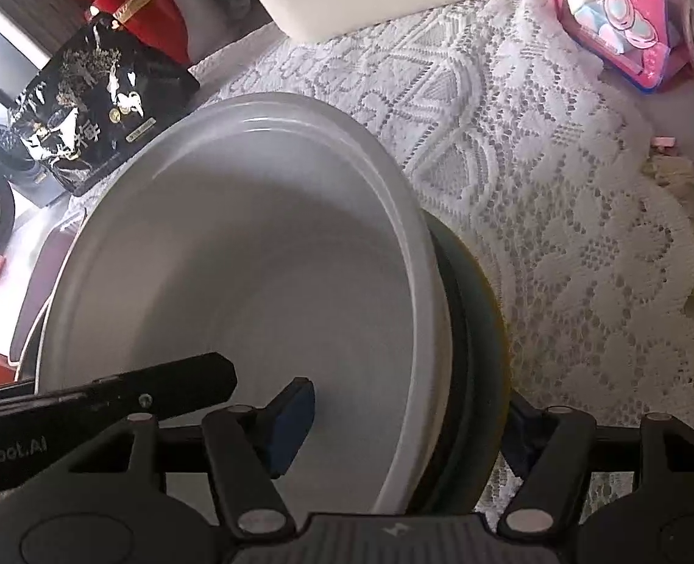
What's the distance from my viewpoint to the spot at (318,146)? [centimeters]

10.6

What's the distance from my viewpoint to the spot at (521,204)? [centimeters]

21.0

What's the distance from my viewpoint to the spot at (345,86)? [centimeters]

32.8

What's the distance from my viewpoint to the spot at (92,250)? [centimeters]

13.1

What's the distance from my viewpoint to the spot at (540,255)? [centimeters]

19.4

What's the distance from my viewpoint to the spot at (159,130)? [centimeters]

46.4

